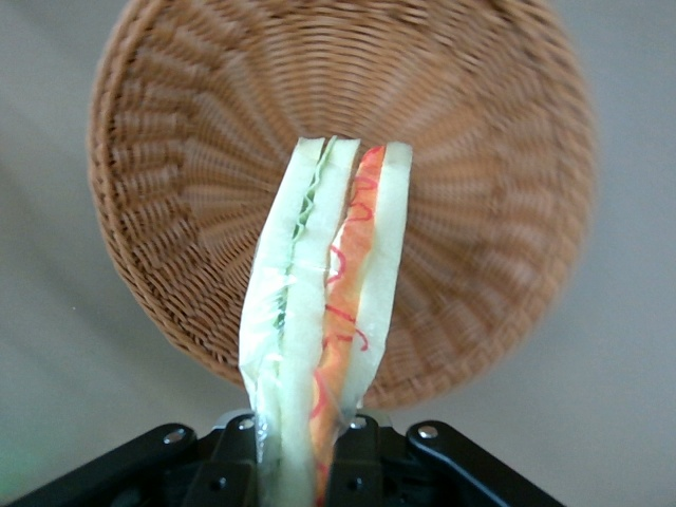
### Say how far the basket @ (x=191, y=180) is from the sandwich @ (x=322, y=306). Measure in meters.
Approx. 0.206 meters

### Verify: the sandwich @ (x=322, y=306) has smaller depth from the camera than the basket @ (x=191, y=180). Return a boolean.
True

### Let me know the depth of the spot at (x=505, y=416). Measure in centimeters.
Approx. 31.9 centimeters

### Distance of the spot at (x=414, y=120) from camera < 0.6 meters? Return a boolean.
True

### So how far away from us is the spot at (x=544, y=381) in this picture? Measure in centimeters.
Approx. 30.5 centimeters

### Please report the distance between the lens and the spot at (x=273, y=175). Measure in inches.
Approx. 11.1 inches

